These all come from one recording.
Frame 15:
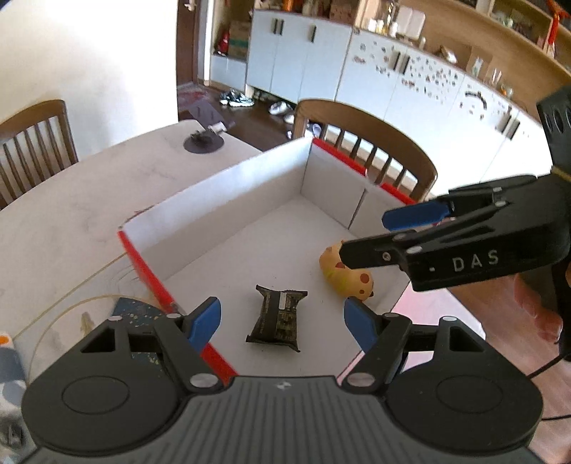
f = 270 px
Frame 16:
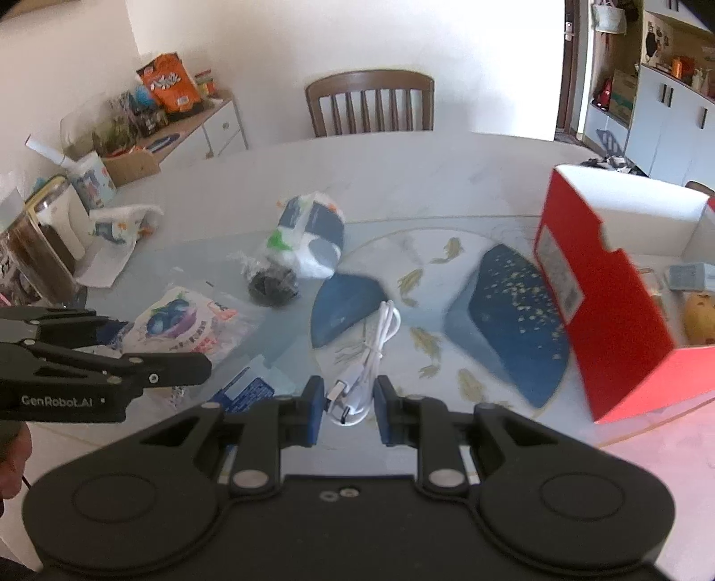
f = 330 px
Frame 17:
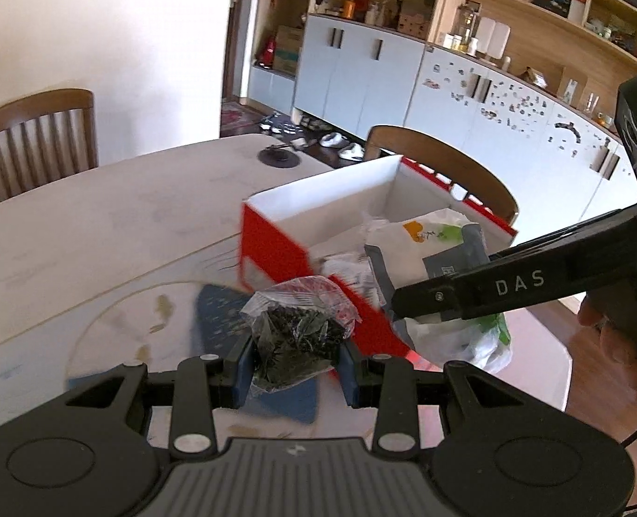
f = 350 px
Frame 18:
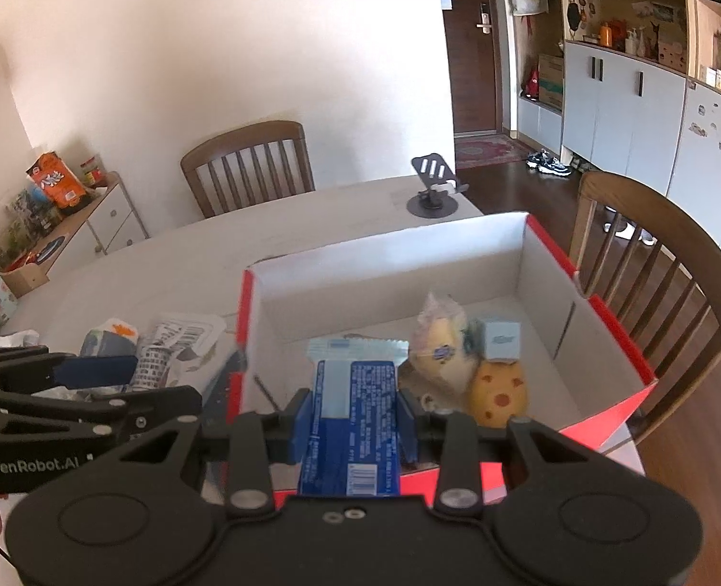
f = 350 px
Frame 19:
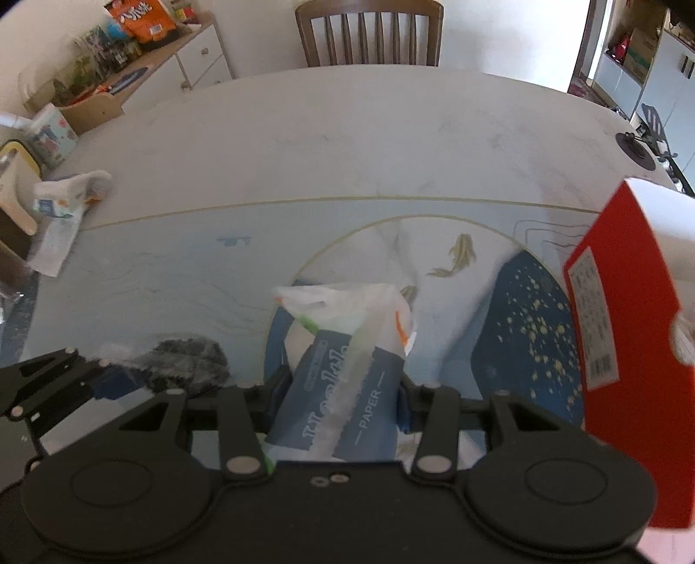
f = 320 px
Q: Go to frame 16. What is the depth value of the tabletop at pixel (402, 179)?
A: 0.456 m
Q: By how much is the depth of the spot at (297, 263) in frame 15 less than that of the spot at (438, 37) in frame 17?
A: 1.371 m
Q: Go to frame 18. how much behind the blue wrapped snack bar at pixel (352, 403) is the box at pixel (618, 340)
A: 0.070 m
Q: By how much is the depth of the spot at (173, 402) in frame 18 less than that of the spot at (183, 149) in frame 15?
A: 0.344 m
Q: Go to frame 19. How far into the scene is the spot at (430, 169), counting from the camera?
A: 0.291 m
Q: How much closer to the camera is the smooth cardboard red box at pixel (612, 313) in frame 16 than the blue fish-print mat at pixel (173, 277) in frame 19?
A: 0.081 m
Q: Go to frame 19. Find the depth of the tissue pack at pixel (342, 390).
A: 0.101 m
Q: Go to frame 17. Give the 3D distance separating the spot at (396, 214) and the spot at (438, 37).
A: 1.828 m
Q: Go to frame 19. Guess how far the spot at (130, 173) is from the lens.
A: 0.359 m
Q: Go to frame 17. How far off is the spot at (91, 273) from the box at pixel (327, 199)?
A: 0.306 m
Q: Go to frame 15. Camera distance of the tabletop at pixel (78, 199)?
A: 0.360 m
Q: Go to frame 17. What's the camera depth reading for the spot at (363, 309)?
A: 0.264 m
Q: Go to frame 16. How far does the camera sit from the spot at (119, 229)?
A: 0.398 m
